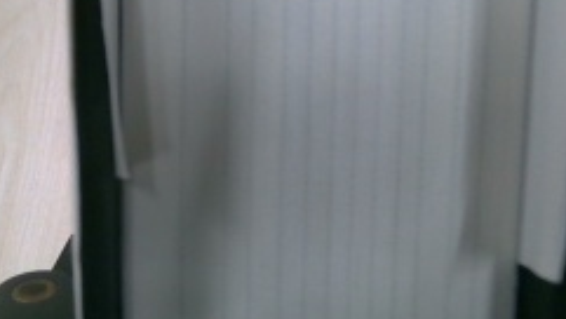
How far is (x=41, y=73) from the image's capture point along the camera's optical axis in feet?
0.768

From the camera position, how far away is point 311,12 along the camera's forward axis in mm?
56

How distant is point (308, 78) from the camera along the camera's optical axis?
2.23 inches

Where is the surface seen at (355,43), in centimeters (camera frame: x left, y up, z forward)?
(-0.8, 1.3, 5.7)

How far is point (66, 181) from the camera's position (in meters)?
0.237

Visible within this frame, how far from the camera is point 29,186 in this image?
235mm

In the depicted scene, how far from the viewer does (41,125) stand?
235mm

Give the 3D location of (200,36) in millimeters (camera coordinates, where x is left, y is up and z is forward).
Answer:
(9, 13, 54)

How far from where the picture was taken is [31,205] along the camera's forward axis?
23.5 centimetres

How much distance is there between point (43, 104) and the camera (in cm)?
23.5

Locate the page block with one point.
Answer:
(318, 181)
